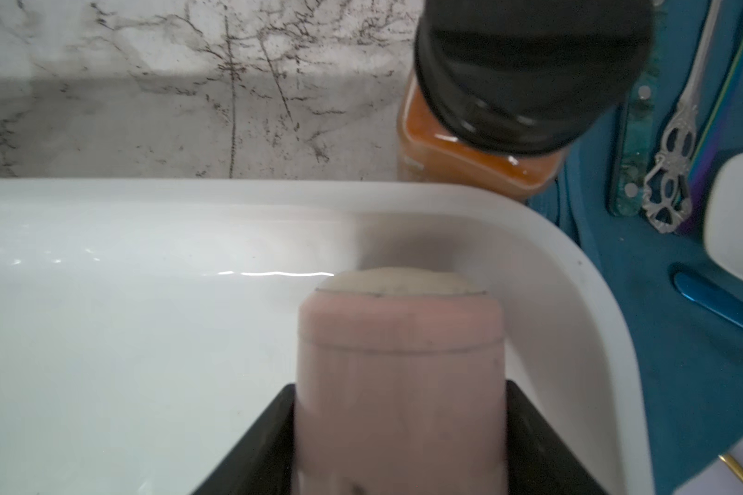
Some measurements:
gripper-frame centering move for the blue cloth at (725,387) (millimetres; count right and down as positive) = [+144, +32]
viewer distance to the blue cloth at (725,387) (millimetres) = 137
